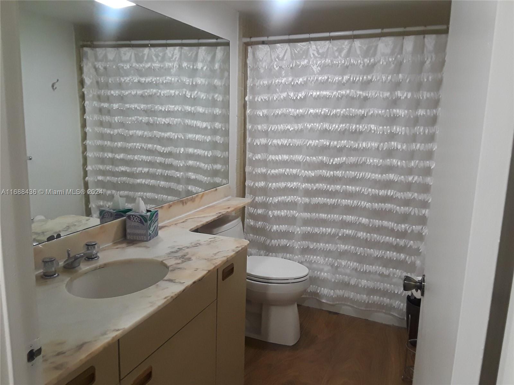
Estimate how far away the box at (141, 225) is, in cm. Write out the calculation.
Opposite edges: (125, 225), (158, 225)
Real span ≈ 15.6 cm
Span in the image = 158 − 125 = 33 px
Focal length ≈ 420 px
Distance = focal length × real span / span in the image = 420 × 15.6 / 33 = 198.5 cm
